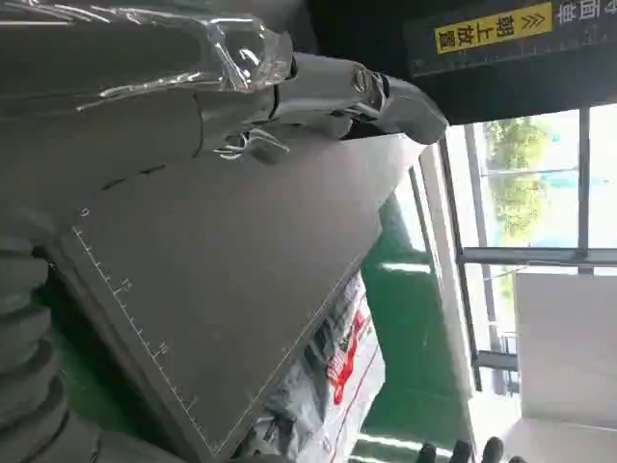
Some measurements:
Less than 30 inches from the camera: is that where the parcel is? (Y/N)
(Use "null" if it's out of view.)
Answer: Y
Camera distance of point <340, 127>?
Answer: Its depth is about 18 inches.
